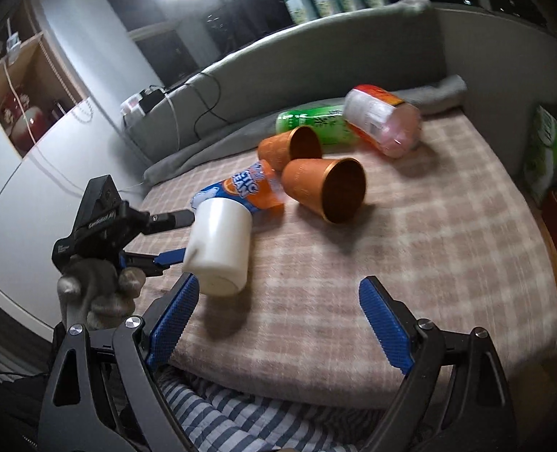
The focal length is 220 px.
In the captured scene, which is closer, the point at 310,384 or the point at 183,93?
the point at 310,384

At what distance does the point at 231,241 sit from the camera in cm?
22.3

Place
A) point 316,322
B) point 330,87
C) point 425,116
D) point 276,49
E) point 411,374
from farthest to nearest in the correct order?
point 330,87
point 276,49
point 425,116
point 316,322
point 411,374

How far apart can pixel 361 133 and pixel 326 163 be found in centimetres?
11.5

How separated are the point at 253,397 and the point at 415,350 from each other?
229mm

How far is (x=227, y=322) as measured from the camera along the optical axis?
0.225 meters

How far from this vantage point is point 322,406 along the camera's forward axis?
16.1 cm

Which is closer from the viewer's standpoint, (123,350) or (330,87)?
(123,350)

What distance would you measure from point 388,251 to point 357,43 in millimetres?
345

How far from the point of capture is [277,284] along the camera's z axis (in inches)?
9.04

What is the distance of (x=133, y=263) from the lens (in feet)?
0.743

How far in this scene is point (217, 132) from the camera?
18.77 inches

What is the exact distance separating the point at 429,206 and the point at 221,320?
26.2 cm

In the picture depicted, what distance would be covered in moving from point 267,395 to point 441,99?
1.533 ft

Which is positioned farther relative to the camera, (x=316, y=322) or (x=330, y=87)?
(x=330, y=87)

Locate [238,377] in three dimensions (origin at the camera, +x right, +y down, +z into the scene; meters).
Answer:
(-0.040, 0.154, 0.185)

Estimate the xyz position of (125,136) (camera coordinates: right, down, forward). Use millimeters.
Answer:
(-489, -282, 548)

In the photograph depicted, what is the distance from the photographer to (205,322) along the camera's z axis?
0.237 metres

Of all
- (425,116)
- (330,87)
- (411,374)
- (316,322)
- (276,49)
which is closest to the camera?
(411,374)

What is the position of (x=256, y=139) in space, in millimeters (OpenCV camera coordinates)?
(-43, -175, 425)

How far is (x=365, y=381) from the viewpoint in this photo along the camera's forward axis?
0.136 metres

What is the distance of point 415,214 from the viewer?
20.3cm

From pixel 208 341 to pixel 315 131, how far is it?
0.323m
